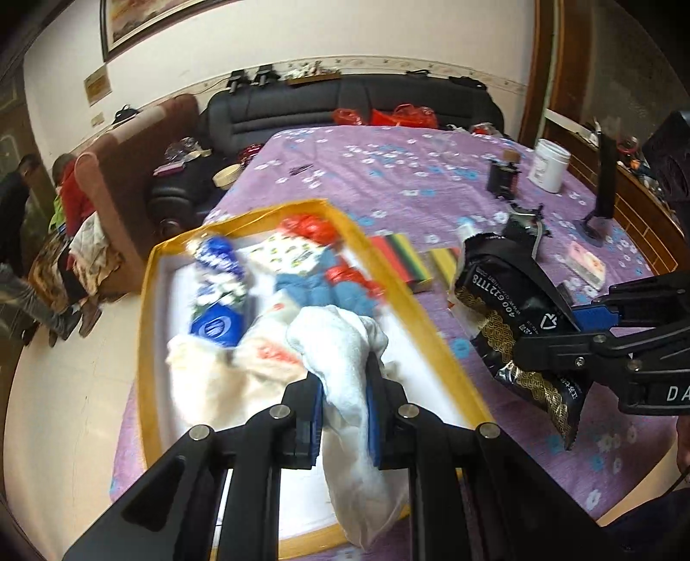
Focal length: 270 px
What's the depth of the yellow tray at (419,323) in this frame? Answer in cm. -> 20.9
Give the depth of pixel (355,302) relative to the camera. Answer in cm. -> 22.7
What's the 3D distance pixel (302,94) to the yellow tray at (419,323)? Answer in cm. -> 149.3
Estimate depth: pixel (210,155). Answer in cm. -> 124.9
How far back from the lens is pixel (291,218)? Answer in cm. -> 29.2
